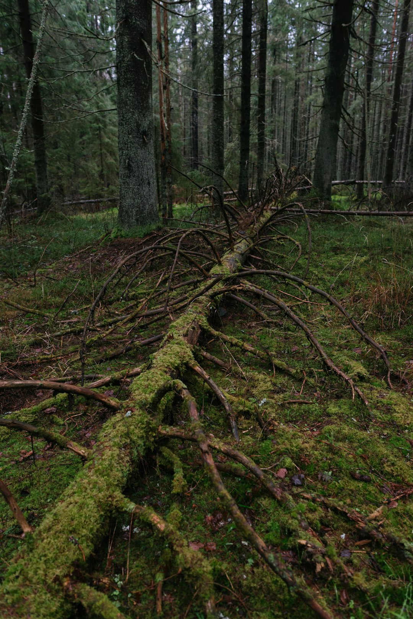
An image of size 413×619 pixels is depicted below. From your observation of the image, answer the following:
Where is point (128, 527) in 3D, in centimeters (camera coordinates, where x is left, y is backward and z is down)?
(37, -149, 102)

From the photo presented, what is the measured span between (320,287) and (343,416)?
247 centimetres

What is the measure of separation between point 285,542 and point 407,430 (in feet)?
4.01

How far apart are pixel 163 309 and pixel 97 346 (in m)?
0.92

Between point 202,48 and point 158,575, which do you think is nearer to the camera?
point 158,575

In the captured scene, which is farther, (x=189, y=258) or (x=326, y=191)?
(x=326, y=191)

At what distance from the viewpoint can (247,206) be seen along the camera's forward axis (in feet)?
25.1

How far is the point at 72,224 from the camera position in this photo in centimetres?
905

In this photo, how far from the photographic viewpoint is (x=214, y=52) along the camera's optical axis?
8703mm

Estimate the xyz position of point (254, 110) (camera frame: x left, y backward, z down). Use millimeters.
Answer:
(-2434, -16188, -10175)

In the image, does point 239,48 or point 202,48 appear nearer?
point 202,48

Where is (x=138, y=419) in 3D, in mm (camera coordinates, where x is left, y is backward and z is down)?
(373, -1732, 599)

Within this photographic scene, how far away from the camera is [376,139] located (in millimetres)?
30203

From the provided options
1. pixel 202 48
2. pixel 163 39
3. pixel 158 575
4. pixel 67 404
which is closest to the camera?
pixel 158 575

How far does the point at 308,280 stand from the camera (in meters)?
4.54

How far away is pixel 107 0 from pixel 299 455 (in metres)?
17.3

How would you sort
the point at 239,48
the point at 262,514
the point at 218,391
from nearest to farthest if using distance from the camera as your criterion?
the point at 262,514, the point at 218,391, the point at 239,48

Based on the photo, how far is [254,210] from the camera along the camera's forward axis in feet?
20.5

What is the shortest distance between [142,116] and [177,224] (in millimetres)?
2420

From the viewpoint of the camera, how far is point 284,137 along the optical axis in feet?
138

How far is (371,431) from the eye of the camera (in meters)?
2.08

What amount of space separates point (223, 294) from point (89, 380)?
5.03 ft

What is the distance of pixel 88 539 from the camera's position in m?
1.29
